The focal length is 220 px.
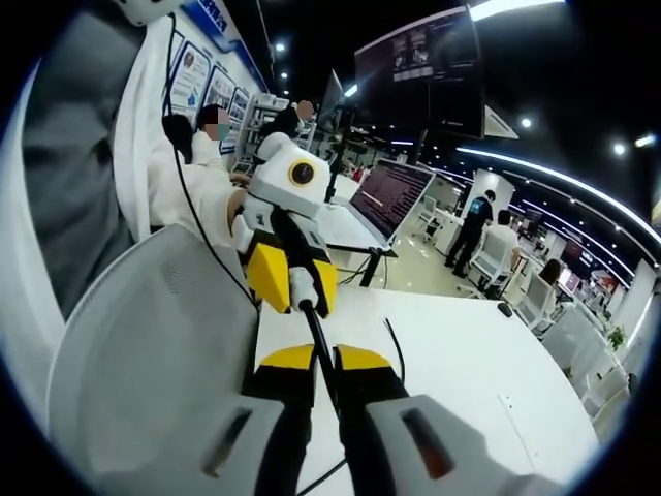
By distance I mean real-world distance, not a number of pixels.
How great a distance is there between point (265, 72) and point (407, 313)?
14.599 feet

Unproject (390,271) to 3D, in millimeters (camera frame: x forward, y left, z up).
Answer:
(2572, -739, -263)

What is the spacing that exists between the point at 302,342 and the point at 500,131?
3701 millimetres

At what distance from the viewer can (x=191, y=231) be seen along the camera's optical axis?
0.256m

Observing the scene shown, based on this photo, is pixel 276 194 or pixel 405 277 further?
pixel 405 277

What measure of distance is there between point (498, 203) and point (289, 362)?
21.315ft

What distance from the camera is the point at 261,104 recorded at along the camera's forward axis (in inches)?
135.85

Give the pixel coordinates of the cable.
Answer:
(312, 329)

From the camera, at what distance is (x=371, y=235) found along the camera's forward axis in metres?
0.644

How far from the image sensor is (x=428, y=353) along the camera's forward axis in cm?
45.4

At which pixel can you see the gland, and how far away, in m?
(305, 288), 0.139 m

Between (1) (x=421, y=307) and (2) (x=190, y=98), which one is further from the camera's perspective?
(2) (x=190, y=98)

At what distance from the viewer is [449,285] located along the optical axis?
2.658 meters

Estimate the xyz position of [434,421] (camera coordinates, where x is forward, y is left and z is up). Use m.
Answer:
(0.044, -0.031, -0.051)

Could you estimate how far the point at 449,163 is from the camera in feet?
15.892

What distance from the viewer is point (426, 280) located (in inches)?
102.52

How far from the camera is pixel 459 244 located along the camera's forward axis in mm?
3149

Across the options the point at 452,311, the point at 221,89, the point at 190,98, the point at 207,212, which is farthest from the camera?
the point at 221,89

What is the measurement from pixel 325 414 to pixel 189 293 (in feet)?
0.891
